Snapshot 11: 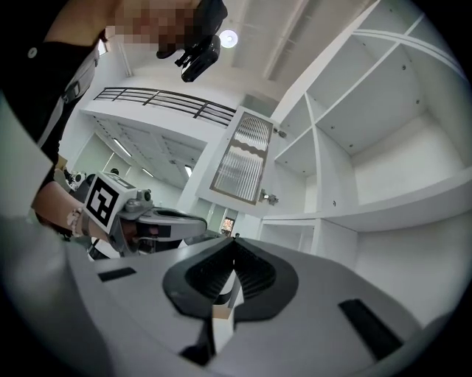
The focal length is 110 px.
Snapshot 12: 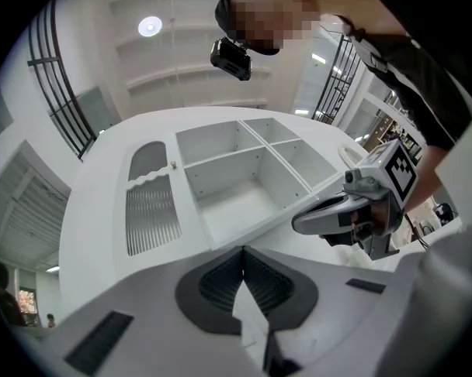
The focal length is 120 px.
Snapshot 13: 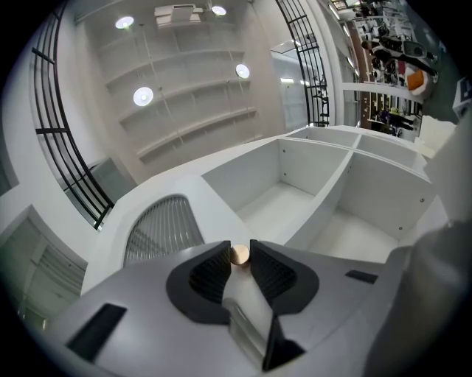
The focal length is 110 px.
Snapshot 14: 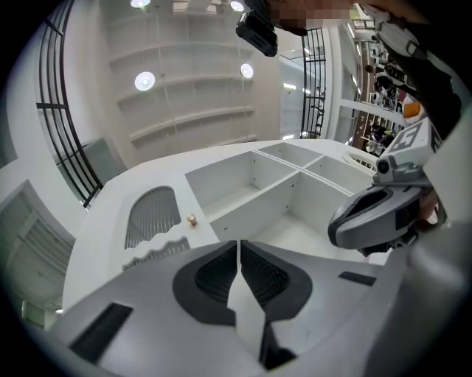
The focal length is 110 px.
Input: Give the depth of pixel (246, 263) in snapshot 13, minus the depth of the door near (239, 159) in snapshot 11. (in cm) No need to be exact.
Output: -42 cm
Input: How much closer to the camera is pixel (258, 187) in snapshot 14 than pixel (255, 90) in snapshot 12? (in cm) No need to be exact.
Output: 295 cm
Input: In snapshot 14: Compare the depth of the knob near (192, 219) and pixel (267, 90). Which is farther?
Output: Pixel (267, 90)
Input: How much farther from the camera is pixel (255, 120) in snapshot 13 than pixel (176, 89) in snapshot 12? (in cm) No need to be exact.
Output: 155 cm
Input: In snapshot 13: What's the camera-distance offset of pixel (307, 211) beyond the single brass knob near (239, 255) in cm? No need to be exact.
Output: 3 cm
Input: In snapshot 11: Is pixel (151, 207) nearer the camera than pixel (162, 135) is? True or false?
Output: True
